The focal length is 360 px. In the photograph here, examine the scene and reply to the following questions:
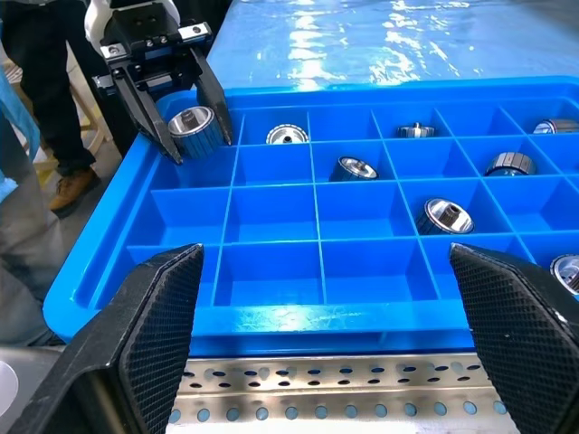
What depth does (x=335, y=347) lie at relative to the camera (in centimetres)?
15.4

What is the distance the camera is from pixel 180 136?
23.1 cm

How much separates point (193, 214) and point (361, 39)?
45.3 cm

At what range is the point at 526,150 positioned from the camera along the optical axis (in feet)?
0.863

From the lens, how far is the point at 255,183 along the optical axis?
28.1cm

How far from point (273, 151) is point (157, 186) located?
88 mm

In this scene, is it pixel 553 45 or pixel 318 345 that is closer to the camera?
pixel 318 345

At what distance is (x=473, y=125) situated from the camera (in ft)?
0.988

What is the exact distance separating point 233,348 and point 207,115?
153mm

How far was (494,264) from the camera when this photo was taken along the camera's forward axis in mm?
80

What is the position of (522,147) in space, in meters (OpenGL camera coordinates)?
(0.180, 0.053, -0.266)

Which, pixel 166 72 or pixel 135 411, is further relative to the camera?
pixel 166 72

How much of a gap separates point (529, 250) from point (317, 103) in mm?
187

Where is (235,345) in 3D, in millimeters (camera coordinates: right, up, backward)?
(-21, -55, -152)

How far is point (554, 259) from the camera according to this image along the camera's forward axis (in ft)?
0.639

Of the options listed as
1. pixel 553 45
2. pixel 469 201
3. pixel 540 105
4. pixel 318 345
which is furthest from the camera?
pixel 553 45

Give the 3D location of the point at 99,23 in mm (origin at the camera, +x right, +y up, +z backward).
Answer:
(-138, 144, -260)

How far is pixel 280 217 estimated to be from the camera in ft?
0.815

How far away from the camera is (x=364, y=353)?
15.5 cm

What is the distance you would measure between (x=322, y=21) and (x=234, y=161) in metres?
0.485

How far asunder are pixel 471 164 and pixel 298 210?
0.407 ft

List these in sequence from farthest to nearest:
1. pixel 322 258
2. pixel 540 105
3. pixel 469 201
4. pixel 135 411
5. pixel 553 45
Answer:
pixel 553 45, pixel 540 105, pixel 469 201, pixel 322 258, pixel 135 411

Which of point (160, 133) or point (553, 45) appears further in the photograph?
point (553, 45)
